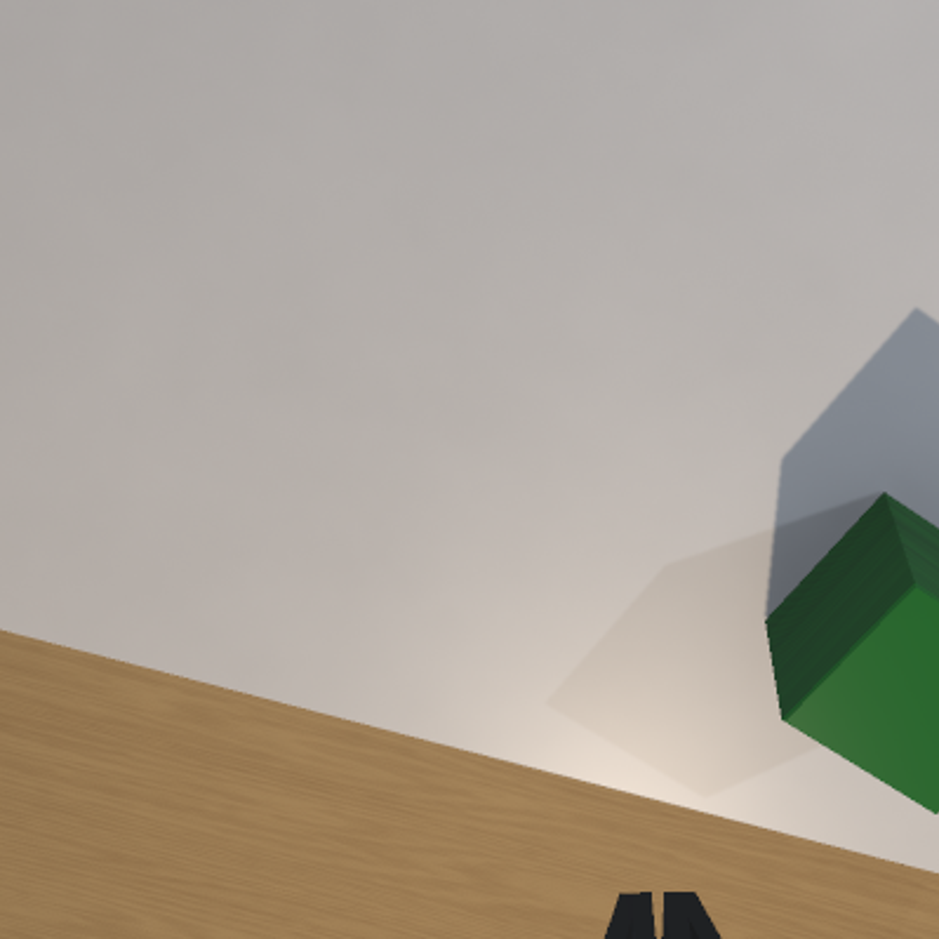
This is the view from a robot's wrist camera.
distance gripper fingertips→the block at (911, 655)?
12.8 in.

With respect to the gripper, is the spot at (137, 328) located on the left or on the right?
Left.

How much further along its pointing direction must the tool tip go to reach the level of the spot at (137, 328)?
12.9 in.

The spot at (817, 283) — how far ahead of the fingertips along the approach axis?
12.5 in.

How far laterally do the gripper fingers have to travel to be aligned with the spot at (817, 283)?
Right by 2.9 in.

